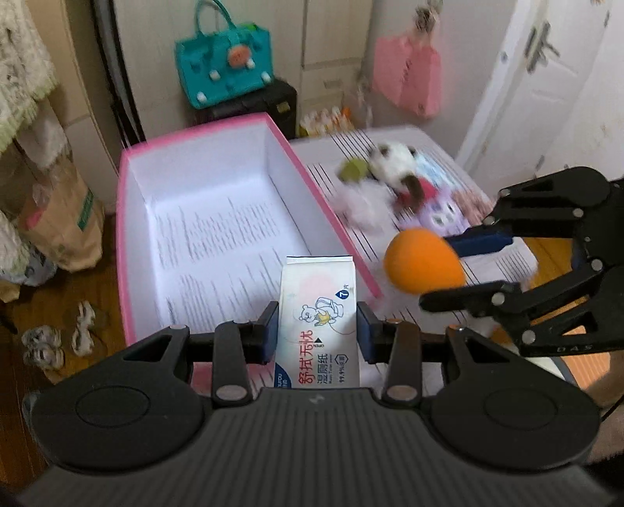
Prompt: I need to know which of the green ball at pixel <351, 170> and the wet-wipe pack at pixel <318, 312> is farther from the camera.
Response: green ball

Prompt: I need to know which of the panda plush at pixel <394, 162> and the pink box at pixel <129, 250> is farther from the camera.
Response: panda plush

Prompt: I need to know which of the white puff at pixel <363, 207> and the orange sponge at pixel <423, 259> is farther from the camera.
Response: white puff

